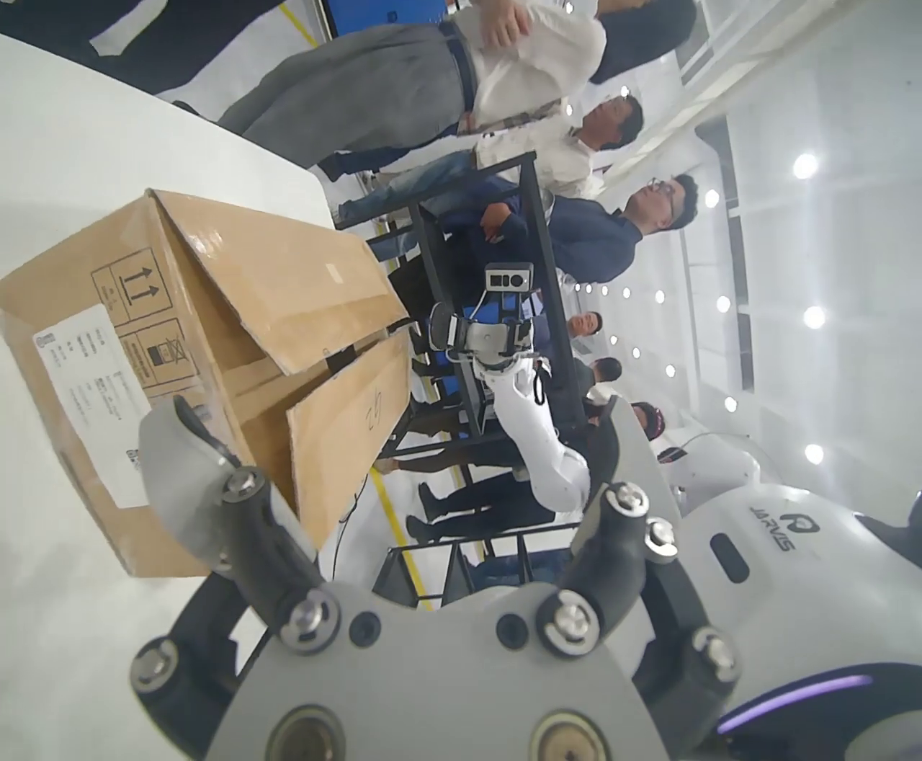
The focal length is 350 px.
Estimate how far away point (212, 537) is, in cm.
7.7
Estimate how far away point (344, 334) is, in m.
0.280
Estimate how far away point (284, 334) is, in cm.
20.2
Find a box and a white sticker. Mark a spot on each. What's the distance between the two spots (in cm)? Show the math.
Box: pixel (254, 316), depth ~ 18.5 cm
White sticker: pixel (91, 373), depth ~ 19.3 cm
Gap in the image plane ~ 11.1 cm
Depth gap = 19.3 - 18.5 = 0.8 cm
Straight-line distance = sqrt(gap in the image plane**2 + depth gap**2) = sqrt(11.1**2 + 0.8**2) = 11.1 cm
